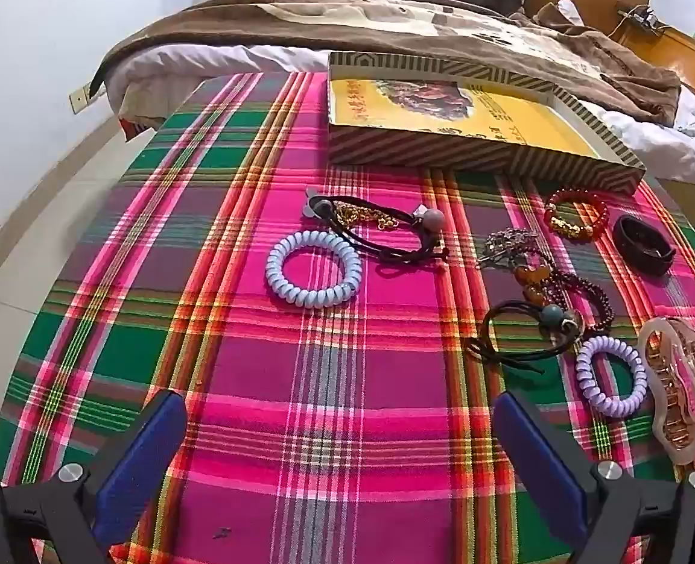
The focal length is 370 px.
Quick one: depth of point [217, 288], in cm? Approx. 19.7 cm.
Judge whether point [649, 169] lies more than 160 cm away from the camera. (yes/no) No.
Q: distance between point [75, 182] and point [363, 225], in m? Approx. 1.421 m.
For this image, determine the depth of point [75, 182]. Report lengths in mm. Approx. 1114 mm.
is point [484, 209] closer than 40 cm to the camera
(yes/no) Yes.
